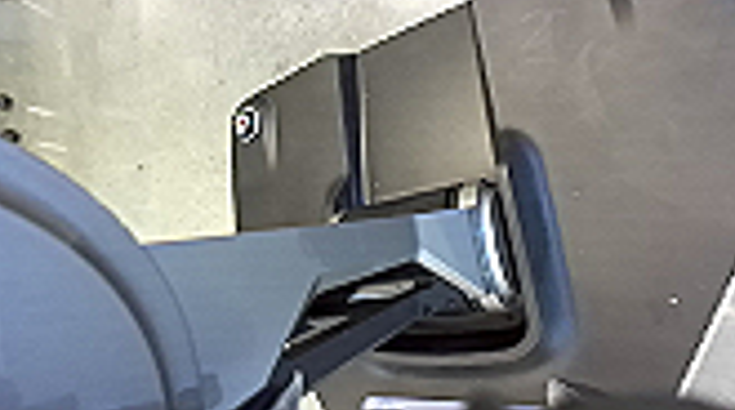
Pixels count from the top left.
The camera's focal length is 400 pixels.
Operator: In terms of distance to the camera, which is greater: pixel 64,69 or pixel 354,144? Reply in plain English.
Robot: Checking pixel 64,69 against pixel 354,144, the farther from the camera turns out to be pixel 64,69.
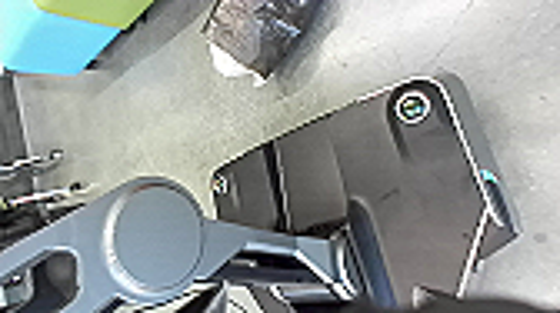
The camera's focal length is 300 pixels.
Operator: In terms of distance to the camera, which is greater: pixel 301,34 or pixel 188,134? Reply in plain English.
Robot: Checking pixel 301,34 against pixel 188,134, the farther from the camera turns out to be pixel 188,134.
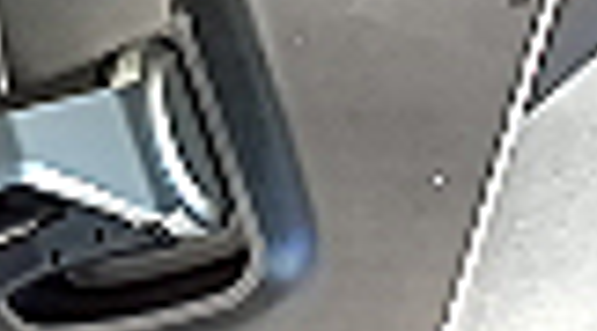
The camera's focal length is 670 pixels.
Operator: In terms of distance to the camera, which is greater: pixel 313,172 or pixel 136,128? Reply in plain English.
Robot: Checking pixel 313,172 against pixel 136,128, the farther from the camera turns out to be pixel 313,172.
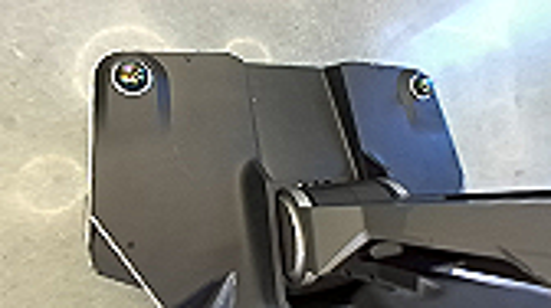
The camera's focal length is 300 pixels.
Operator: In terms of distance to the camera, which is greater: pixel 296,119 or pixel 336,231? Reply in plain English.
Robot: Checking pixel 296,119 against pixel 336,231, the farther from the camera turns out to be pixel 296,119.
